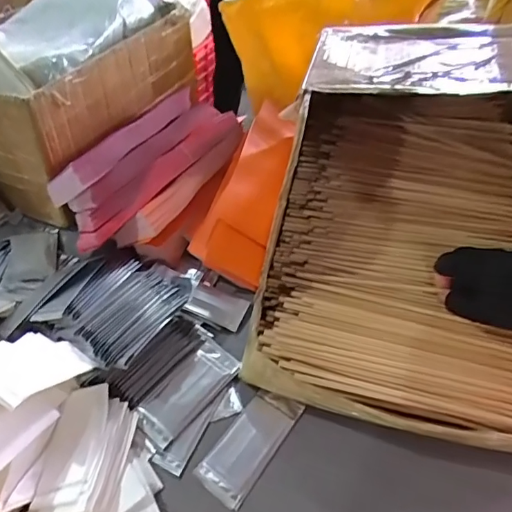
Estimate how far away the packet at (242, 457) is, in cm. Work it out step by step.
Edges: (280, 396), (213, 495)
Real span ≈ 11.7 cm
Span in pixels = √((280 - 213)² + (495 - 396)²) = 120 px
Focal length ≈ 480 px
Depth = focal length × real span / span in pixels = 480 × 11.7 / 120 = 46.8 cm
